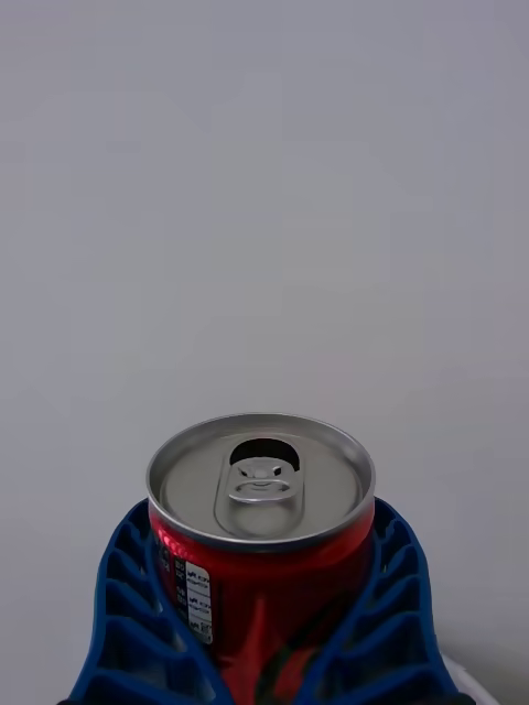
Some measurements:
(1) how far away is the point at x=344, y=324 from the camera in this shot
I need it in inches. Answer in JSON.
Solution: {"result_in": 11.8}
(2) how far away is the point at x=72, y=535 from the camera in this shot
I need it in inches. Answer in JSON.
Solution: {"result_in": 13.3}
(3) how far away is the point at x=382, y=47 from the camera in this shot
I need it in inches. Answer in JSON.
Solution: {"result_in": 11.2}
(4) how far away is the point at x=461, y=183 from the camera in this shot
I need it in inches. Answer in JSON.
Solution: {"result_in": 11.1}
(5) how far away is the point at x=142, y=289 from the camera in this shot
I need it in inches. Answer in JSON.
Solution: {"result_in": 12.5}
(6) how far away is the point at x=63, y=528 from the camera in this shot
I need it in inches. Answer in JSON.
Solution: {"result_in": 13.3}
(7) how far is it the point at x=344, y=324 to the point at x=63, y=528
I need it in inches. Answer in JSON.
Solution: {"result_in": 10.6}
